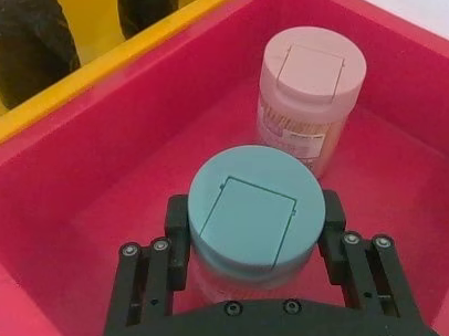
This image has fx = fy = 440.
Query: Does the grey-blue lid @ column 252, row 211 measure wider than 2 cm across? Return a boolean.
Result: true
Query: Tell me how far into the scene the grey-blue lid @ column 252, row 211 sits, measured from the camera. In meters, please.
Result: 0.15 m or so.
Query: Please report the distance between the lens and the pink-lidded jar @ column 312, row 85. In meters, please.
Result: Close to 0.20 m.
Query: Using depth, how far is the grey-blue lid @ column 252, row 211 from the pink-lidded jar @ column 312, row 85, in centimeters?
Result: Roughly 7 cm.
